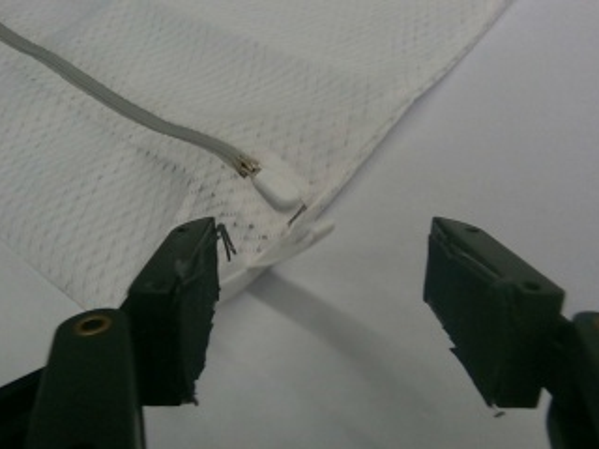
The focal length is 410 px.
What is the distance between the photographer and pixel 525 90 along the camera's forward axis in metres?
0.21

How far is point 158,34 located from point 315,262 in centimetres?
17.2

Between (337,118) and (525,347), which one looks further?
(337,118)

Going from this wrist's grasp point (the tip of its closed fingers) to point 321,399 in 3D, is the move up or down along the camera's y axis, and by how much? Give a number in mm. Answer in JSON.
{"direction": "down", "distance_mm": 52}

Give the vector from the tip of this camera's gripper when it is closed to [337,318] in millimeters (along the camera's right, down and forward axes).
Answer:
(9, 27, 41)

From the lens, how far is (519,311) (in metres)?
0.07

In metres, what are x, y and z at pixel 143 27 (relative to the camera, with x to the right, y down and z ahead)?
(-0.094, -0.118, 0.240)

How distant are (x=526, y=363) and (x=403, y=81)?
6.51 inches

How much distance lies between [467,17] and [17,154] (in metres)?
0.25

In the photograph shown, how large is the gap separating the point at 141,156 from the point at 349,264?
108mm

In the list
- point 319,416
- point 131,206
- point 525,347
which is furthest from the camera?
point 131,206

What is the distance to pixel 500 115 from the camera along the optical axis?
0.20 metres

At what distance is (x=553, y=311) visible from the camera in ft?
0.23

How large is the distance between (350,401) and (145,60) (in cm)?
20.5

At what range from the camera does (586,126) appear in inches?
7.64

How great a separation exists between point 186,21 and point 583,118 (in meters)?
0.22

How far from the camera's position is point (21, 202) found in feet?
0.59

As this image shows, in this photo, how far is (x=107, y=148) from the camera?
7.65 inches

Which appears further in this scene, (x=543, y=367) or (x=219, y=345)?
(x=219, y=345)

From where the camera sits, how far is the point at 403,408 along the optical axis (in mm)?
139

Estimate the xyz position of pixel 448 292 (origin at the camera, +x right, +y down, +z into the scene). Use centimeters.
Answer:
(3.3, 1.5, 9.2)

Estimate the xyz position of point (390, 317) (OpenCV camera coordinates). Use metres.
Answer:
(0.034, 0.035, 0.154)

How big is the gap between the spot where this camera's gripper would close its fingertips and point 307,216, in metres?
0.05

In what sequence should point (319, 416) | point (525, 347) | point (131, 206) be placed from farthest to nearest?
point (131, 206), point (319, 416), point (525, 347)

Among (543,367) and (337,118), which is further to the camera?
(337,118)

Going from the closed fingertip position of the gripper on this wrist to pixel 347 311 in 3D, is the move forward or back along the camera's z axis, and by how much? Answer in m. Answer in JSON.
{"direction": "forward", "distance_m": 0.042}

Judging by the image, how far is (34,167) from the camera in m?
0.19
